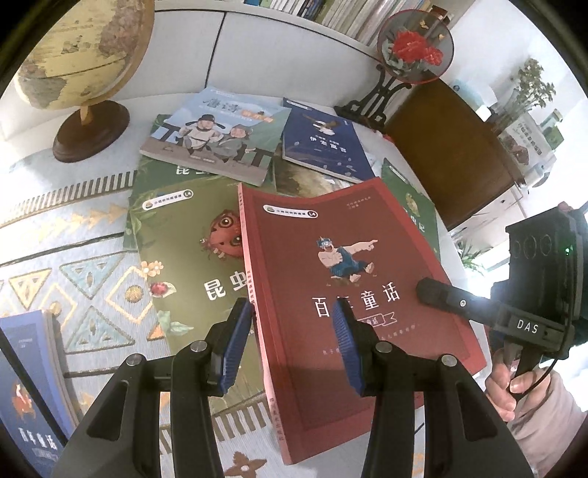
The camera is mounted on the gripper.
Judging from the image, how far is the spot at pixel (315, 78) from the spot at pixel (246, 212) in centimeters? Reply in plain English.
They're about 40.1 cm apart.
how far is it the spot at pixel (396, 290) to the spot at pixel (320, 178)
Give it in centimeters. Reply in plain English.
The distance is about 20.5 cm.
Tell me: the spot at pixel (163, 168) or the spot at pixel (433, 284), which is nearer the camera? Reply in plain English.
The spot at pixel (433, 284) is closer to the camera.
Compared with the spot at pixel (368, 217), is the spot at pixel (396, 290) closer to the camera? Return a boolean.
True
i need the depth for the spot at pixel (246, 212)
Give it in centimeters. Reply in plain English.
Roughly 18.7 cm.
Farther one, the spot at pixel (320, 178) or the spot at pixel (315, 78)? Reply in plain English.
The more distant is the spot at pixel (315, 78).
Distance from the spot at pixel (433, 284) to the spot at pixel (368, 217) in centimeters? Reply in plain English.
roughly 9.4 cm
